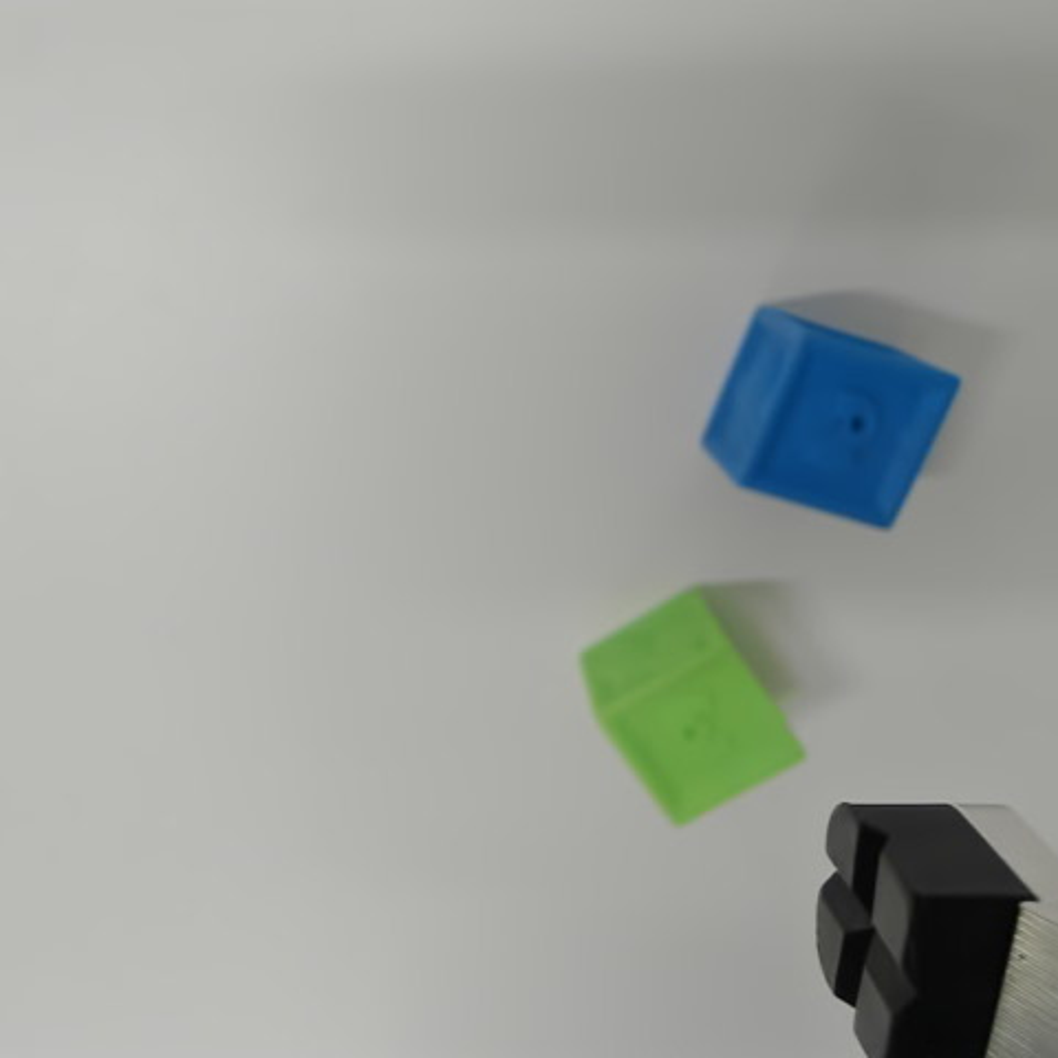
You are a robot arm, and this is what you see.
Input: Sorting the blue cube at 829,413 and the green cube at 691,706 by pixel row counted from the top, largest first, which ends up first in the list: the green cube at 691,706 or the blue cube at 829,413?
Output: the green cube
Input: Would the green cube at 691,706 have a bigger row number than the blue cube at 829,413 in an image array where row 0 is the top?
Output: yes
Input: If the frame stays fixed, which way must the picture move to put the blue cube at 829,413 in the centre, right or left?
Output: left
